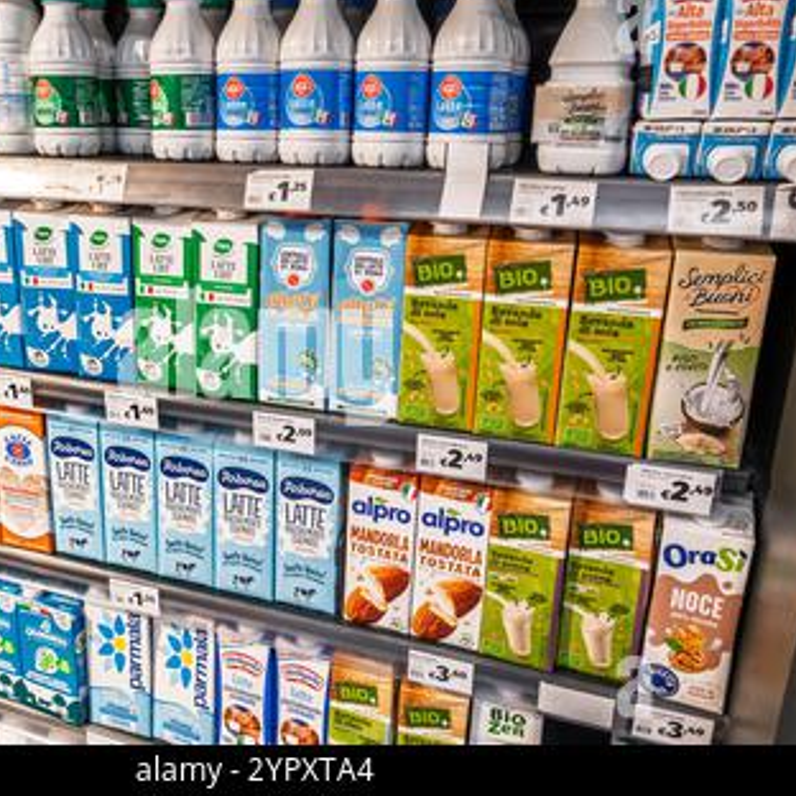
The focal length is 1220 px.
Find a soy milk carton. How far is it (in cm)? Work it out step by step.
Position in the image: (368, 317)
Opposite edges: (366, 412), (368, 225)
Span in pixels = √((368 - 366)² + (412 - 225)²) = 187 px
True span ≈ 17.6 cm
Distance from the camera = focal length × true span / span in pixels = 1220 × 17.6 / 187 = 114.8 cm
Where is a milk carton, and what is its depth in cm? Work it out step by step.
Position in the image: (613, 343)
Opposite edges: (598, 450), (628, 238)
Span in pixels = √((628 - 598)² + (450 - 238)²) = 214 px
True span ≈ 18.7 cm
Distance from the camera = focal length × true span / span in pixels = 1220 × 18.7 / 214 = 106.6 cm
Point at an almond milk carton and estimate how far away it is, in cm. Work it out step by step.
Position in the image: (697, 605)
Opposite edges: (679, 700), (715, 506)
Span in pixels = √((715 - 679)² + (700 - 506)²) = 197 px
True span ≈ 17.7 cm
Distance from the camera = focal length × true span / span in pixels = 1220 × 17.7 / 197 = 109.6 cm
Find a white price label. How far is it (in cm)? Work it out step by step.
Position in the image: (718, 210)
Opposite edges: (669, 210), (764, 210)
Span in pixels = 764 - 669 = 95 px
True span ≈ 7.6 cm
Distance from the camera = focal length × true span / span in pixels = 1220 × 7.6 / 95 = 97.6 cm
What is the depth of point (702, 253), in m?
1.025
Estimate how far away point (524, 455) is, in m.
1.118
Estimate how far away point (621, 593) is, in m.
1.132
